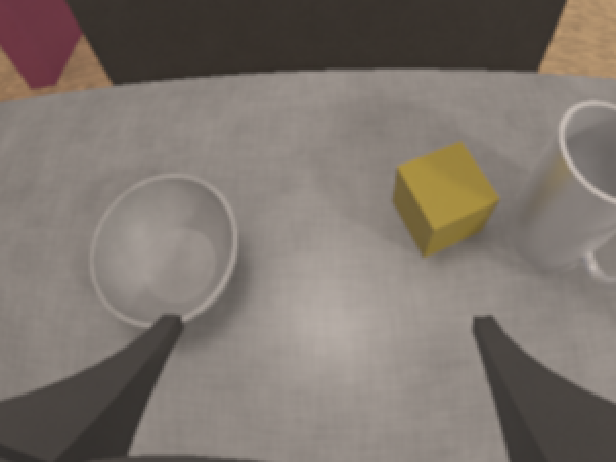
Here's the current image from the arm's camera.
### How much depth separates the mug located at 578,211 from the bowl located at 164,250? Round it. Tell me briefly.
Estimated 11 cm.

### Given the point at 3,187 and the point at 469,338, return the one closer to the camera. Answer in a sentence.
The point at 469,338 is nearer the lens.

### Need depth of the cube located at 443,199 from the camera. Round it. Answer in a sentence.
The camera is 27 cm from the cube located at 443,199.

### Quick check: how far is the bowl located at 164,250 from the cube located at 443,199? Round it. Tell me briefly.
~21 cm

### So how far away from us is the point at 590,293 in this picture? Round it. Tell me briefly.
Somewhere near 28 cm.

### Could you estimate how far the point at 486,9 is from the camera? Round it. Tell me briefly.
Around 68 cm.

